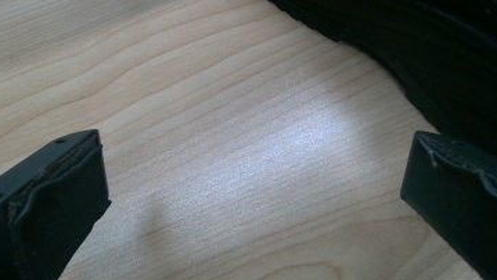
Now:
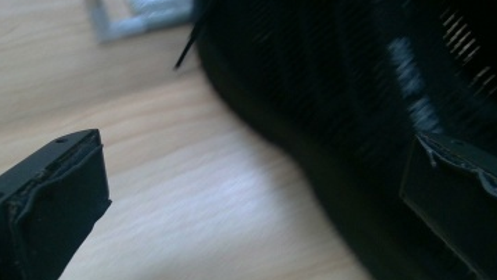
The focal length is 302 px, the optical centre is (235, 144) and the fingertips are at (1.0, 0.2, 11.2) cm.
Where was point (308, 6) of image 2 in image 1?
out of view
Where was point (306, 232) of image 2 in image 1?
[390, 146]
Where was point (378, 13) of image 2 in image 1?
out of view
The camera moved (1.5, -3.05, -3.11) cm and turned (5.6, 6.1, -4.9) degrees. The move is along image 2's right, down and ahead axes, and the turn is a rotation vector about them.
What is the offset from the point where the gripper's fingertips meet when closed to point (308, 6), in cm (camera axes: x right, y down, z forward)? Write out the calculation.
Match in image 1: out of view, so can't triangulate
Depth ≈ 14.0 cm
Right of the camera = (x − centre x) × depth / focal length = (308 − 235) × 14.0 / 302 = 3.4 cm
Down from the camera = (y − centre y) × depth / focal length = (6 − 144) × 14.0 / 302 = -6.4 cm
From the fingertips = (right, down, depth) − fingertips = (3.4, -6.4, 14.0) − (1.0, 0.2, 11.2) = (2.4, -6.6, 2.8) cm
If I closed now, would that point be between the fingertips? no
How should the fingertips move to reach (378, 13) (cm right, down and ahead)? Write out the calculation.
Match in image 1: out of view, so can't triangulate
Depth ≈ 12.4 cm
Right of the camera = (x − centre x) × depth / focal length = (378 − 235) × 12.4 / 302 = 5.9 cm
Down from the camera = (y − centre y) × depth / focal length = (13 − 144) × 12.4 / 302 = -5.4 cm
From the fingertips = (right, down, depth) − fingertips = (5.9, -5.4, 12.4) − (1.0, 0.2, 11.2) = (4.9, -5.6, 1.2) cm
If I closed now, would that point be between the fingertips? no
